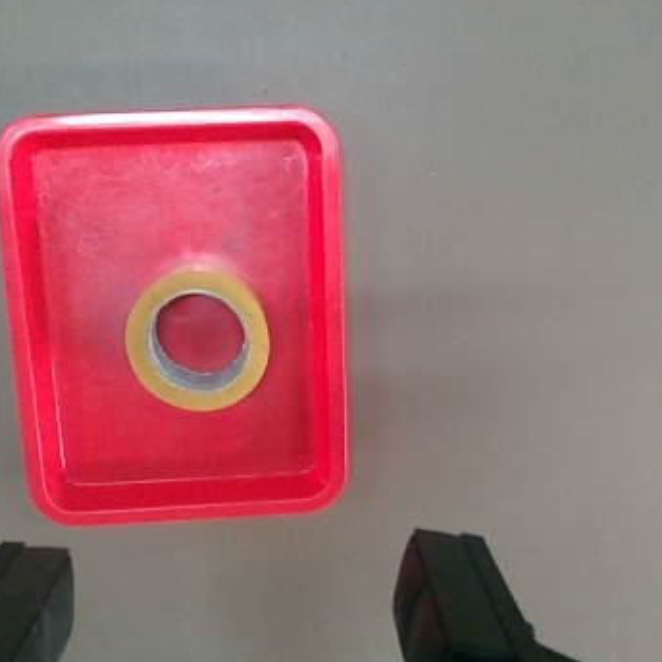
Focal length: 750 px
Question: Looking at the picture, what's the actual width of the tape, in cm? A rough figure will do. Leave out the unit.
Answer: 11

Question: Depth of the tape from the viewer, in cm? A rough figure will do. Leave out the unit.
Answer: 59

